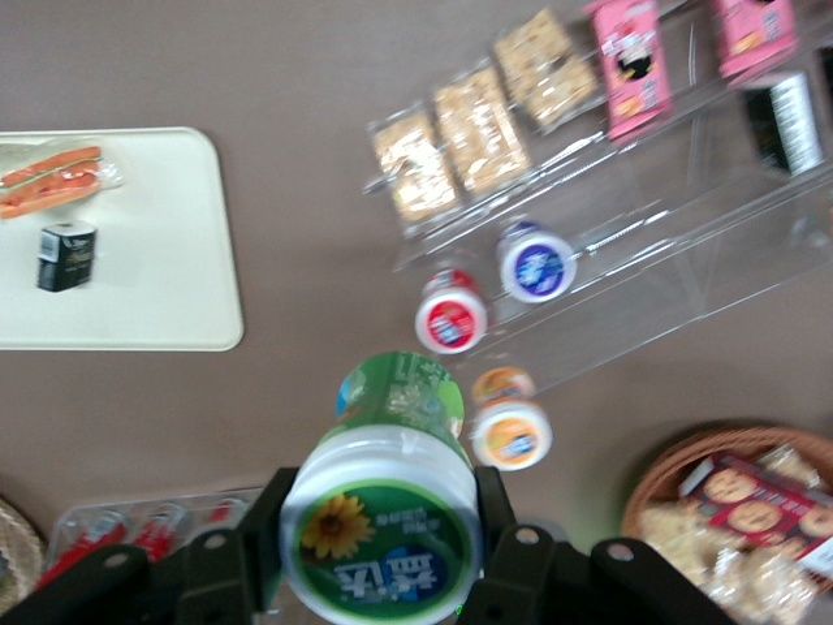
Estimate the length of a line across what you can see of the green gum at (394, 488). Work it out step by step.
Real size ≈ 4.6 cm
Endpoints: (292, 488), (475, 488)
Size in the image = 475 − 292 = 183 px
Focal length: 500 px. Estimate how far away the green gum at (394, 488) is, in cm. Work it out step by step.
Depth = focal length × real size ÷ size in the image = 500 × 4.6 ÷ 183 = 12.6 cm
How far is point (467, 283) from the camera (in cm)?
46.1
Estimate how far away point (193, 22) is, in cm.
51.5
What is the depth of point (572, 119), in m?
0.514
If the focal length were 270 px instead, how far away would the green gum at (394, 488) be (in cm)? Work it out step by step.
Depth = focal length × real size ÷ size in the image = 270 × 4.6 ÷ 183 = 6.8 cm
